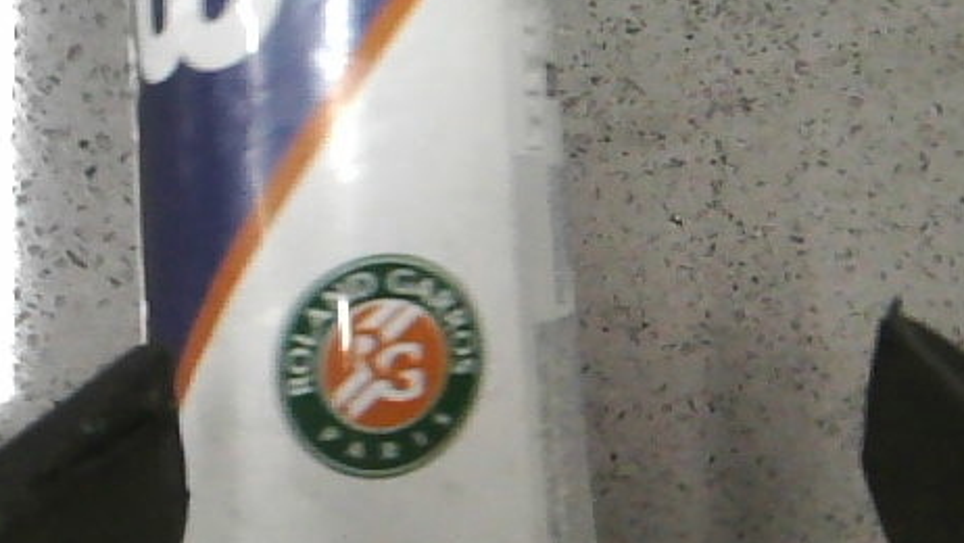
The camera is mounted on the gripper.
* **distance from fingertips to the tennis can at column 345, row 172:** 3 centimeters
